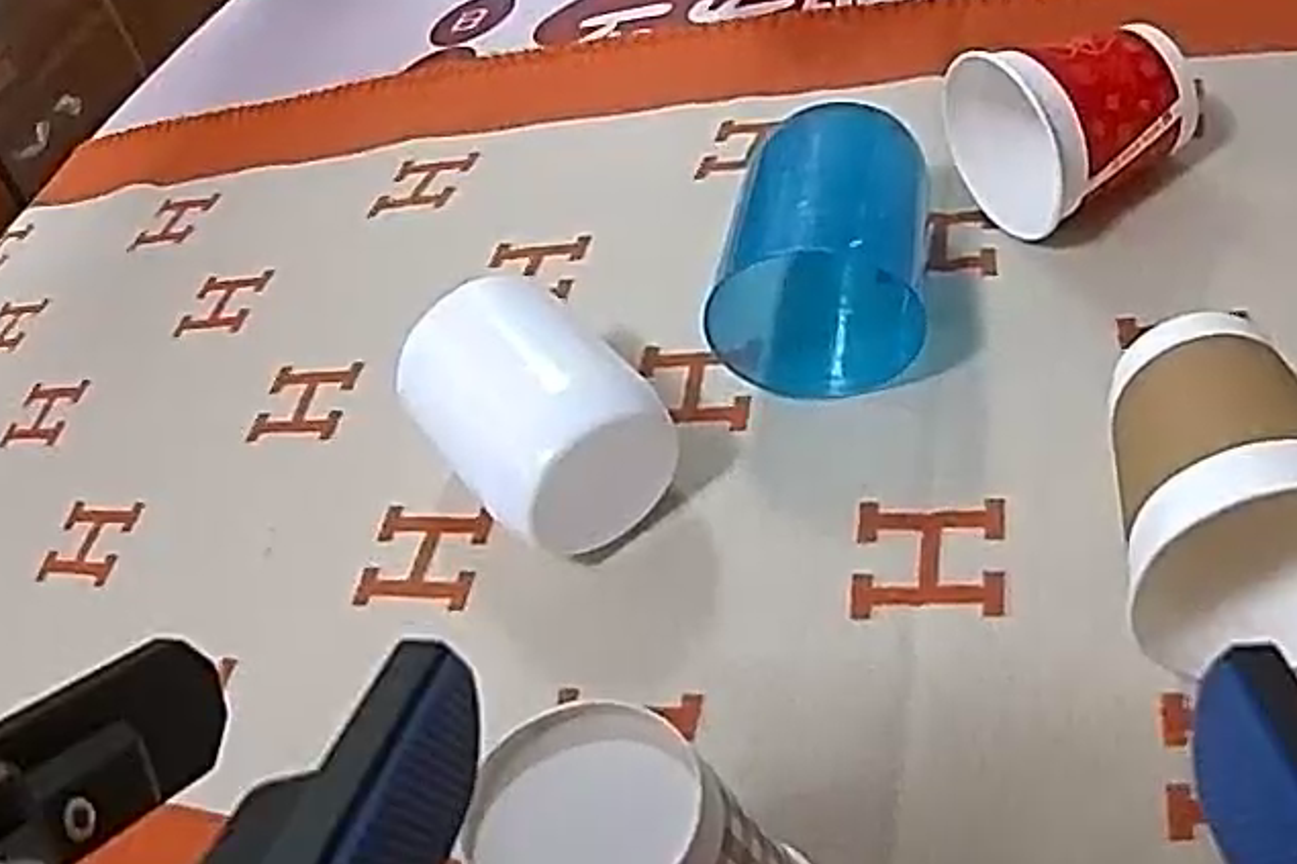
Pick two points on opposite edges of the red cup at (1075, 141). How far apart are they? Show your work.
Real size ≈ 5.9 cm
Edge pixels: (1060, 44), (1086, 207)
Size in the image = √((1086 - 1060)² + (207 - 44)²) = 165 px
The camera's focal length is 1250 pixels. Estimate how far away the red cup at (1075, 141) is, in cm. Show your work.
Depth = focal length × real size / size in the image = 1250 × 5.9 / 165 = 44.7 cm
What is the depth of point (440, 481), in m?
0.435
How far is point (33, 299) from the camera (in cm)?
61.3
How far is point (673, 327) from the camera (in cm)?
47.2
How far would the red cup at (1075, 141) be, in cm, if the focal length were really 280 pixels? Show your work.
Depth = focal length × real size / size in the image = 280 × 5.9 / 165 = 10.0 cm
